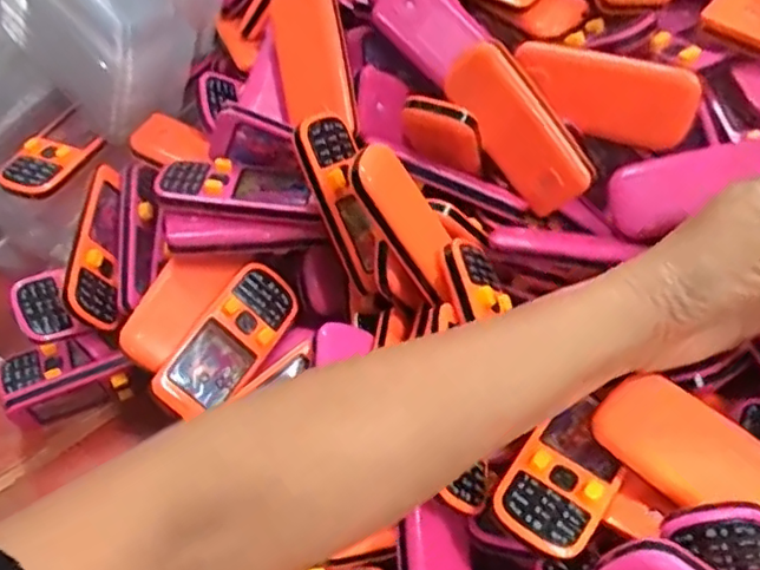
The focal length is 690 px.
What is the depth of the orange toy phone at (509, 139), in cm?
40.9
